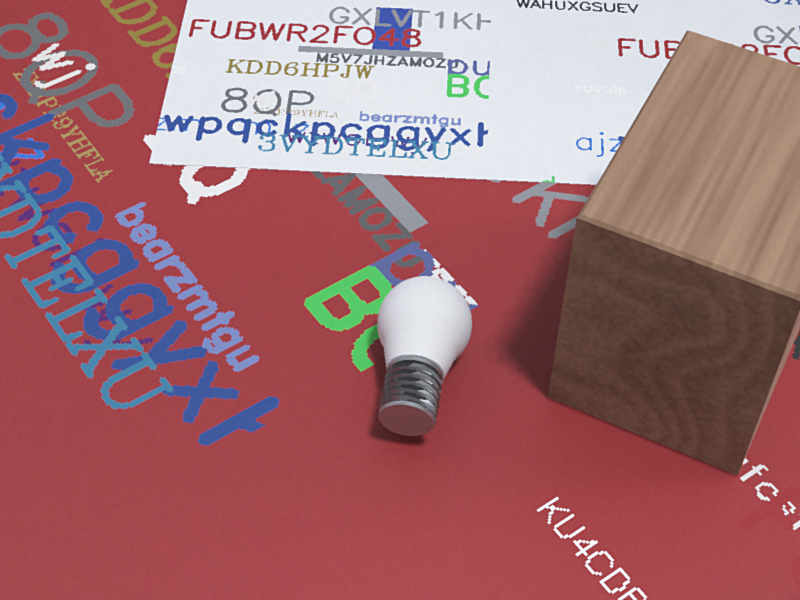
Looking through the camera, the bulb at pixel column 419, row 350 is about 32.8cm away.
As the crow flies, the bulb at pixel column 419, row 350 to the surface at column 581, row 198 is 8.3cm.
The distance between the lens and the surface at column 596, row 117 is 40.5cm.
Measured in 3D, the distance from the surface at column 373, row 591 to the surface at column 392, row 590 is 0.4cm.
